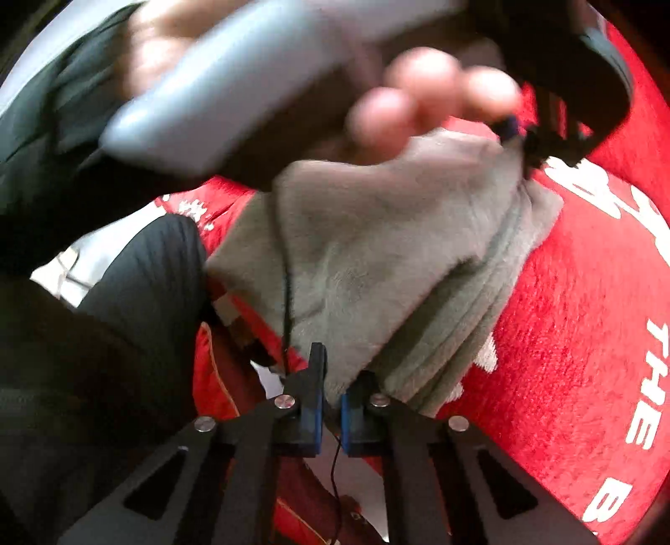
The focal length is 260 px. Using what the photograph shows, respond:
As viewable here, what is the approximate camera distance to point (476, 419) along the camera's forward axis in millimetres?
115

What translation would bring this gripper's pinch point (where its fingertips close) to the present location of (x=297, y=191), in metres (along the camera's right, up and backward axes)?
(-0.022, 0.098, -0.031)

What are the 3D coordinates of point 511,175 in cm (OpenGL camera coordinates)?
(12.1, 7.3, -12.8)

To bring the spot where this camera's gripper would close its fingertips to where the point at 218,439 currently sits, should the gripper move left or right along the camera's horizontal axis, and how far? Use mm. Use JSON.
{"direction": "left", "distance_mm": 35}

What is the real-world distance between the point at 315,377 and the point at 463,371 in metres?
0.072

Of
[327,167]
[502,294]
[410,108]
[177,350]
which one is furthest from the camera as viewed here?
[177,350]

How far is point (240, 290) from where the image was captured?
168mm

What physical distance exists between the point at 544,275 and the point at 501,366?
0.072 m

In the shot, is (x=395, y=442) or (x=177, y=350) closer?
(x=395, y=442)

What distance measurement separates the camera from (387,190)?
0.469ft

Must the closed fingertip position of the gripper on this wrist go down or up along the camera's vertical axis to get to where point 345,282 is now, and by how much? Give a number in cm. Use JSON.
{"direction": "up", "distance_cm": 3.8}

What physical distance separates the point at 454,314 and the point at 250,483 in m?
0.104

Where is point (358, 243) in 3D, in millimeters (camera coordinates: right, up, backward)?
(15, 22, -132)

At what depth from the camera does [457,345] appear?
0.349ft

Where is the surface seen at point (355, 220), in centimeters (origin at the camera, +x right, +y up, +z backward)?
(1.5, 3.7, -14.1)

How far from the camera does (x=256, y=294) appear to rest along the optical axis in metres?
0.161

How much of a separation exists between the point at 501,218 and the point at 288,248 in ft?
0.419

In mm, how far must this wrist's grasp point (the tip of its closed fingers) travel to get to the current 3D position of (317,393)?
40

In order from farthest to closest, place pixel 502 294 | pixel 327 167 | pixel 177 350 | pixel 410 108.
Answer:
pixel 177 350 → pixel 327 167 → pixel 502 294 → pixel 410 108

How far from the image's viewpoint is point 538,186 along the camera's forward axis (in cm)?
13.5

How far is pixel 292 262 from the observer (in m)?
0.152

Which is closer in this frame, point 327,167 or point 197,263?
point 327,167

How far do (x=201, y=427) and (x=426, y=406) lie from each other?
99 mm

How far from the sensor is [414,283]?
0.104 metres

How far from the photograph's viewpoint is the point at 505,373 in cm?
11.7

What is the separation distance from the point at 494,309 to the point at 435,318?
0.034 metres

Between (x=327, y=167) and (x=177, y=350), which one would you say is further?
(x=177, y=350)
